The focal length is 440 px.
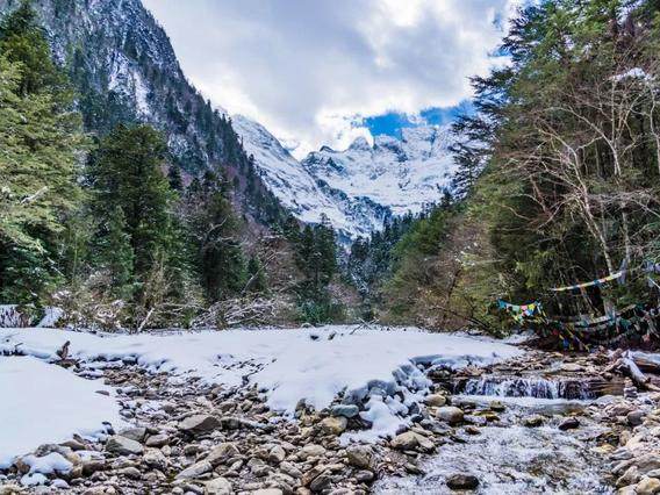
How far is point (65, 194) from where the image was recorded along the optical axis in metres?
17.8

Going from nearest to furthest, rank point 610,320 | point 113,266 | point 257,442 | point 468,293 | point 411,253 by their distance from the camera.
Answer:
1. point 257,442
2. point 610,320
3. point 468,293
4. point 113,266
5. point 411,253

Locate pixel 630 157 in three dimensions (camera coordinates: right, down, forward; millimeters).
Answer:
(8123, -2434, 11961)

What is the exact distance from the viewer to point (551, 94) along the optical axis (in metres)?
12.5

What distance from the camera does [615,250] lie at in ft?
39.0

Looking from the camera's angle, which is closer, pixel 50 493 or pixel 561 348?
pixel 50 493

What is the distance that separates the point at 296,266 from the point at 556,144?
29.7m

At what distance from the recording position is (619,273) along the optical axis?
10.1 meters

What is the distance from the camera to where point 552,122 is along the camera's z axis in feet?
42.0

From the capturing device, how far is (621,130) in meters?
11.1

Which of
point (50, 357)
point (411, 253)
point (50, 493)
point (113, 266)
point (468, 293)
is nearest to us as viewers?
point (50, 493)

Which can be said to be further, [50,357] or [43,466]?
[50,357]

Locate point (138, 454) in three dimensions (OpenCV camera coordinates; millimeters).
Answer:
(-1826, 1982, 4260)

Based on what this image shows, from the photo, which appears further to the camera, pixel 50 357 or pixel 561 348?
pixel 561 348

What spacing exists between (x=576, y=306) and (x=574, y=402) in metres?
6.80

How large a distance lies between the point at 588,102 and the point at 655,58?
1643mm

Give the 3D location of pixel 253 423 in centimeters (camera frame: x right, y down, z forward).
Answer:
(-91, 212, 535)

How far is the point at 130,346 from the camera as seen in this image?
9533mm

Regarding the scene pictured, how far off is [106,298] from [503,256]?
1390 cm

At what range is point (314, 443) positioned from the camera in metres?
4.89

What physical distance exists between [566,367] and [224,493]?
7.51 m

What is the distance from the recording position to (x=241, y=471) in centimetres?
417

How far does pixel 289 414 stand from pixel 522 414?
11.0ft
